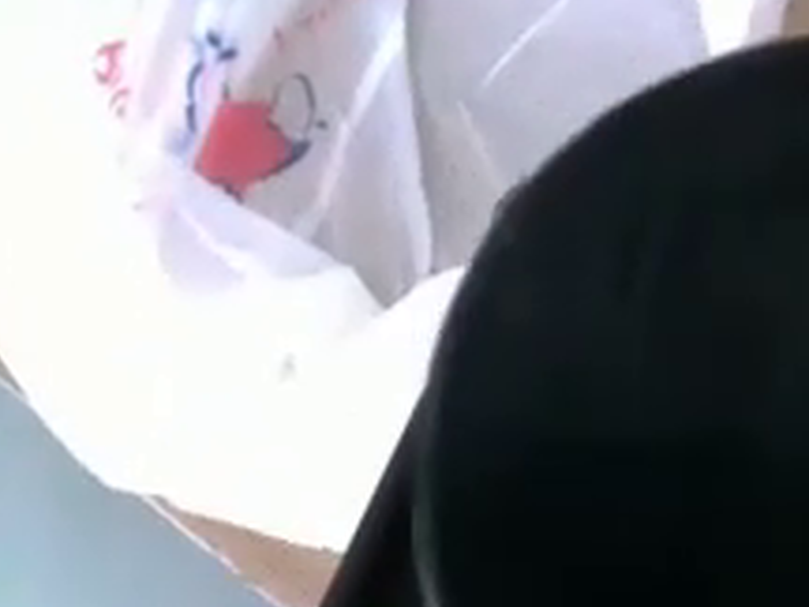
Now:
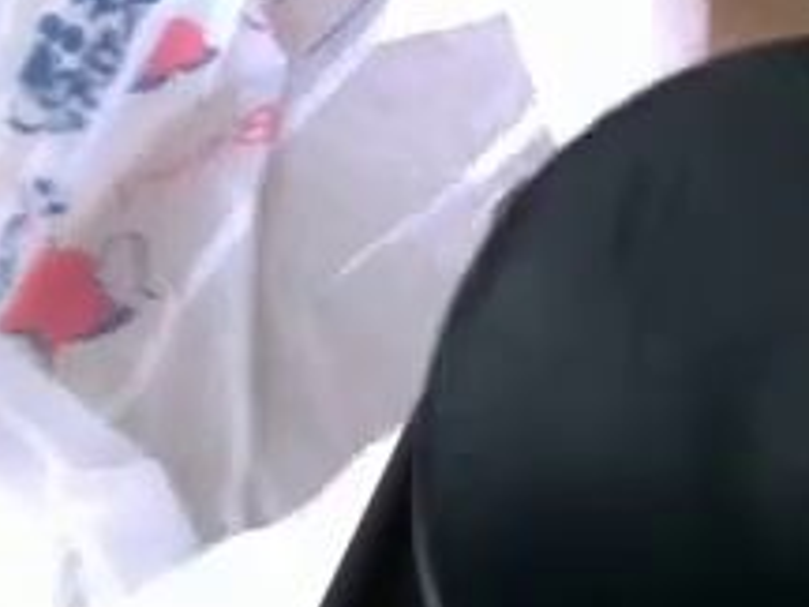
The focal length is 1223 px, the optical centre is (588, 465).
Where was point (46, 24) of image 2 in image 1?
out of view
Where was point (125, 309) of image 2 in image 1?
[301, 143]
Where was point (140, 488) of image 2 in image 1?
[336, 288]
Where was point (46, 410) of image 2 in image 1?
[246, 236]
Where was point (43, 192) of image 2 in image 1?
[214, 44]
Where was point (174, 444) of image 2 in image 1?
[361, 248]
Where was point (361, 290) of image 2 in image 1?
[511, 84]
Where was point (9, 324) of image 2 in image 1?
[202, 169]
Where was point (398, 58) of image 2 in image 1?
out of view
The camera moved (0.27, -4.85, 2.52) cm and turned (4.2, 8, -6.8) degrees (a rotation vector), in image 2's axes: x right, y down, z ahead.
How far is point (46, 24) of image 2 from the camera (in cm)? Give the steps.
Same point in image 1: out of view, so can't triangulate
Depth ≈ 39.9 cm
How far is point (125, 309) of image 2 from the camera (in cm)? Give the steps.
Same point in image 1: (301, 143)
Lens distortion: small
Corrected for the turn = (301, 143) rotated by (-4.2, -8, 6.8) degrees = (157, 183)
Disparity in y = 183 - 309 = -126 px
Pixels from centre = 183 - 465 = -282 px
Depth = (focal length · move down - pixels from centre · move ahead) / disparity = (1223 · (-4.85) - (-282) · 2.52) / (-126) = (-5931.55 - (-710.64)) / (-126) = -5220.91 / (-126) = 41.4 cm
